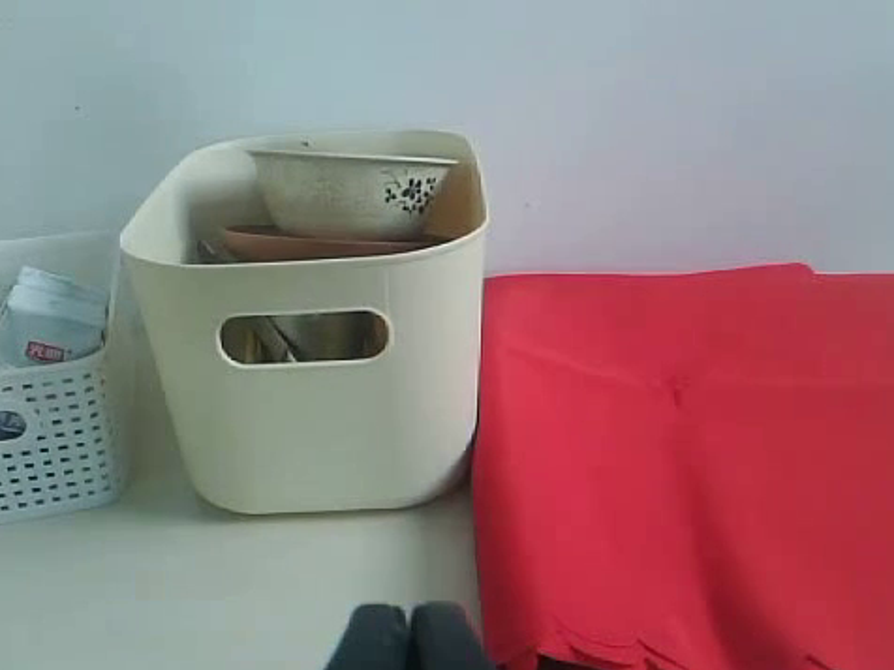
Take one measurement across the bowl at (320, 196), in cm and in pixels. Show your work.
Physical size ≈ 9.9 cm
Edge pixels: (261, 191), (430, 201)
Apparent size = √((430 − 261)² + (201 − 191)²) = 169 px
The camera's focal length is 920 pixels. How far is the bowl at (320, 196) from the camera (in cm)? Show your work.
Distance from the camera = focal length × physical size ÷ apparent size = 920 × 9.9 ÷ 169 = 53.9 cm
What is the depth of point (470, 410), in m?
0.478
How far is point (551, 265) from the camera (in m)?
0.689
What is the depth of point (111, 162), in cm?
65.3
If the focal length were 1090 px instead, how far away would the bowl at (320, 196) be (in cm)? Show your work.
Distance from the camera = focal length × physical size ÷ apparent size = 1090 × 9.9 ÷ 169 = 63.9 cm
